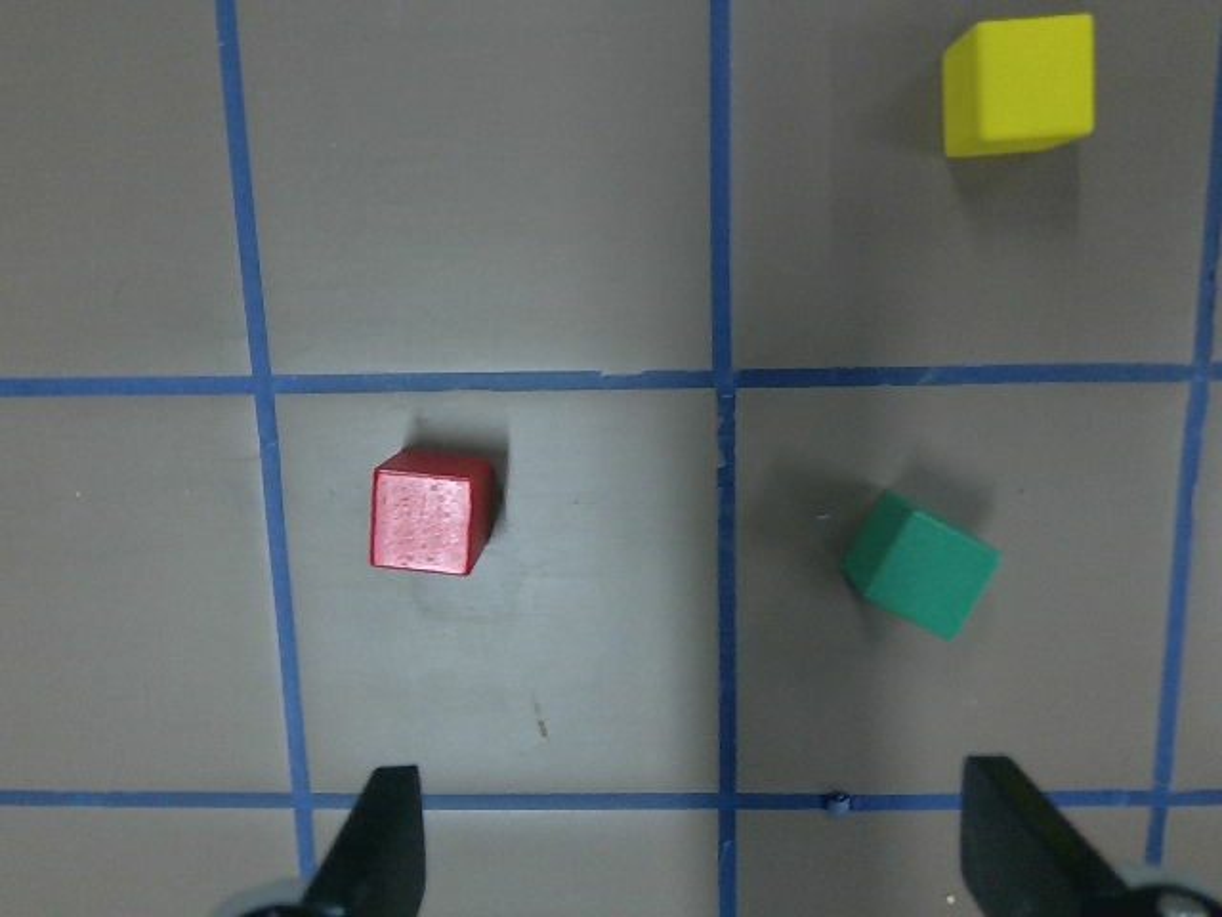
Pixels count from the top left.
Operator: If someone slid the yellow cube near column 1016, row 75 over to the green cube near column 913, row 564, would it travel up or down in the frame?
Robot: Down
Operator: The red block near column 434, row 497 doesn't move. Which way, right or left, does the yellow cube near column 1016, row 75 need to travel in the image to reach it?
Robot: Left
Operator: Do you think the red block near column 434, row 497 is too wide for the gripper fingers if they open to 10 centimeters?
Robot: No
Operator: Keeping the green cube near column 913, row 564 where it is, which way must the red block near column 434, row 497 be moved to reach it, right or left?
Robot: Right
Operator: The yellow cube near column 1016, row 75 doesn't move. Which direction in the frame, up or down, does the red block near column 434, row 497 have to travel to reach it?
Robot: Up
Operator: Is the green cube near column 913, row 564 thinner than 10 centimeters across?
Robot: Yes
